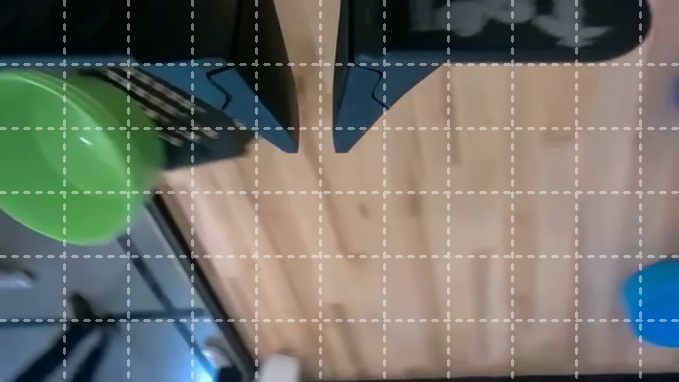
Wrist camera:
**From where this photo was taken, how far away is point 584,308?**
48.8 cm.

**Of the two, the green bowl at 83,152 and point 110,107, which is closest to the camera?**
Point 110,107.

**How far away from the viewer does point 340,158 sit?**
42.2 cm.

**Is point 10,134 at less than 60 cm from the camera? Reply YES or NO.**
YES.

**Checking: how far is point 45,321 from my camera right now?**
217.8 cm.

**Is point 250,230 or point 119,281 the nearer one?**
Point 250,230.

